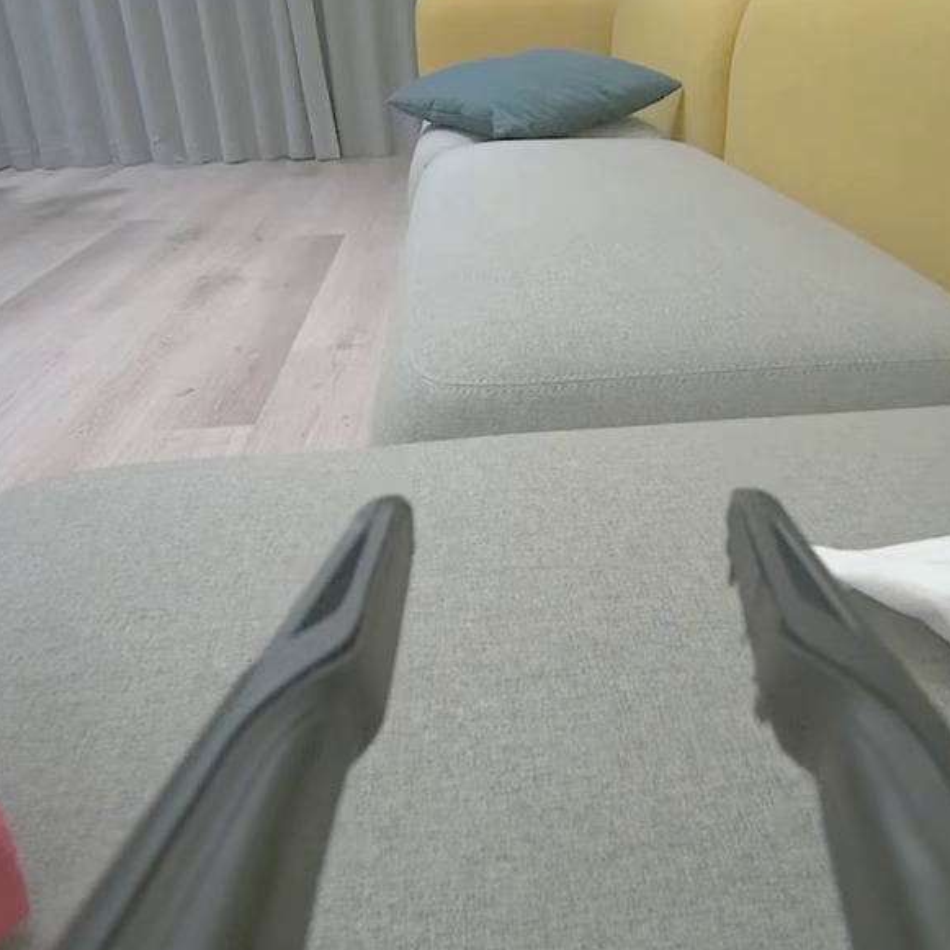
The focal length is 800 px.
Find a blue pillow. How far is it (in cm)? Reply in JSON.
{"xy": [546, 92], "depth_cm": 162.2}
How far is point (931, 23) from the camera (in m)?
0.885
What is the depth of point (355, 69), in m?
3.421
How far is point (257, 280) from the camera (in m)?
1.949
